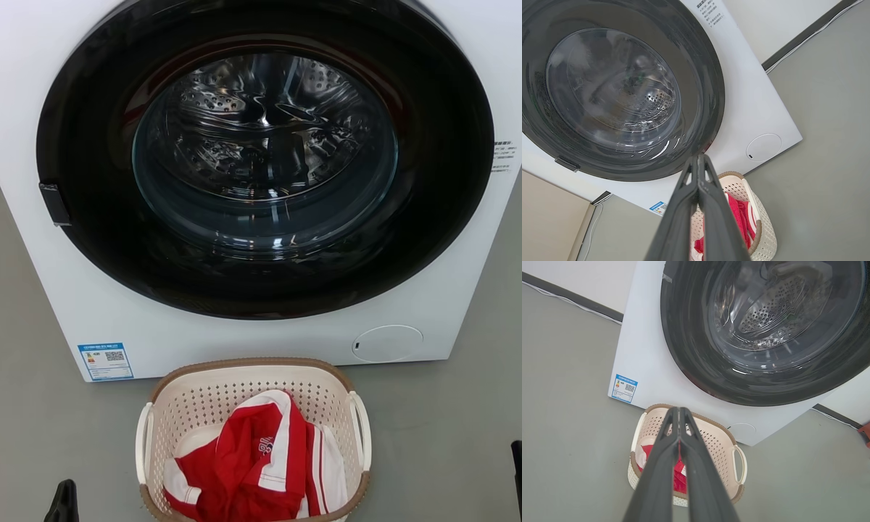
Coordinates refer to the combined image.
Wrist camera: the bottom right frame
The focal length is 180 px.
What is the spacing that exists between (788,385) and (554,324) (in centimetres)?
92.9

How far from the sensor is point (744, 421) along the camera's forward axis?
641mm

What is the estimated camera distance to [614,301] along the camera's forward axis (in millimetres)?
894

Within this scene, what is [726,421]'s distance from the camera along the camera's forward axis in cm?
64.2

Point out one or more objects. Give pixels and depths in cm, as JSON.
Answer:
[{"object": "basket", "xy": [719, 440], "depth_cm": 56.7}]

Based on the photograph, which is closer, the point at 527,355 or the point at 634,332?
the point at 634,332

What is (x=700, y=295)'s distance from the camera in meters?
0.355

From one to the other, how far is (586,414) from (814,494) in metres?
0.929

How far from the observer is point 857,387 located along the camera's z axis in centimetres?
111.0

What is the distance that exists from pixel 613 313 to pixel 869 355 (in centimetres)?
105.0

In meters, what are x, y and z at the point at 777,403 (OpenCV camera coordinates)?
(0.227, 0.034, 0.517)

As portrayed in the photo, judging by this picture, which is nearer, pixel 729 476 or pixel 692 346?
pixel 692 346

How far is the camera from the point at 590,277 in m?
0.816

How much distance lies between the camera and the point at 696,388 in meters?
0.527

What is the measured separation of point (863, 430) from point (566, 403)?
5.830 feet

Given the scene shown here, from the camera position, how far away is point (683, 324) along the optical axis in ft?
1.243

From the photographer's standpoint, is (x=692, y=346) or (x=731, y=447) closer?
(x=692, y=346)

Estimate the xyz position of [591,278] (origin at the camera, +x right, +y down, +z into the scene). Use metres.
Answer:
(-0.526, -0.575, 0.816)
